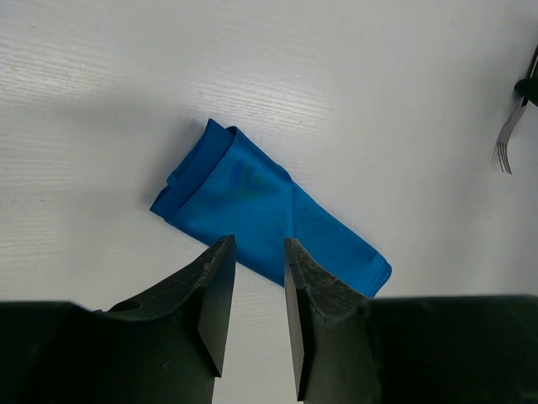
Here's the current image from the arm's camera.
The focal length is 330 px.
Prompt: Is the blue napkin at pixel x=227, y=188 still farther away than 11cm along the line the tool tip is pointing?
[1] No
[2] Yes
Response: 1

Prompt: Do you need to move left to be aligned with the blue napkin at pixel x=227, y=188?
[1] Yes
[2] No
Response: 1

